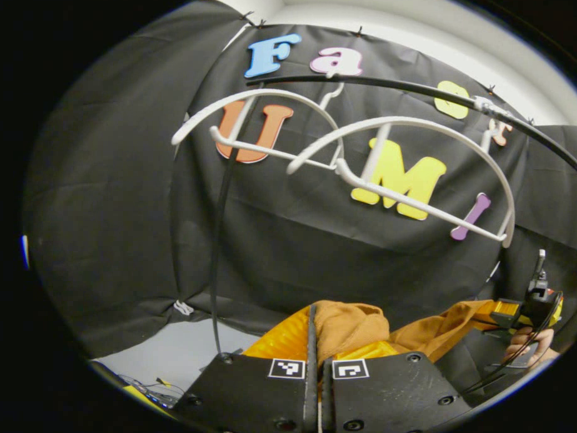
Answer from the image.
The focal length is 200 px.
Operator: I need the actual distance from the spot at 173,181 to the spot at 218,283, not the on-screen one.
[A] 85.4 cm
[B] 58.8 cm
Robot: [B] 58.8 cm
Operator: I need the actual distance from the spot at 432,126 to the brown garment near 354,322, not the on-screen one.
[A] 17.9 cm
[B] 9.7 cm
Robot: [A] 17.9 cm
Operator: I need the actual distance from the spot at 414,233 to the spot at 346,336, not the on-screen one.
[A] 32.5 cm
[B] 14.9 cm
[C] 70.6 cm
Robot: [C] 70.6 cm
Operator: I need the actual distance from the spot at 301,135 to the spot at 462,299, not the on-screen one.
[A] 32.5 cm
[B] 220.4 cm
[C] 116.4 cm
[D] 61.5 cm
Robot: [C] 116.4 cm
Operator: Depth to the brown garment near 354,322, please.
[A] 14.9 cm
[B] 9.7 cm
[C] 6.4 cm
[D] 22.9 cm
Robot: [B] 9.7 cm
Operator: How far into the scene is the spot at 346,336, counting from the camera?
[A] 8.5 cm
[B] 15.9 cm
[C] 29.9 cm
[D] 56.1 cm
Robot: [A] 8.5 cm
Operator: What's the camera's distance to the spot at 462,299?
[A] 40.7 cm
[B] 63.7 cm
Robot: [B] 63.7 cm
Operator: what's the gap in depth from the spot at 301,135 to the spot at 173,181
[A] 11.7 cm
[B] 22.2 cm
Robot: [A] 11.7 cm
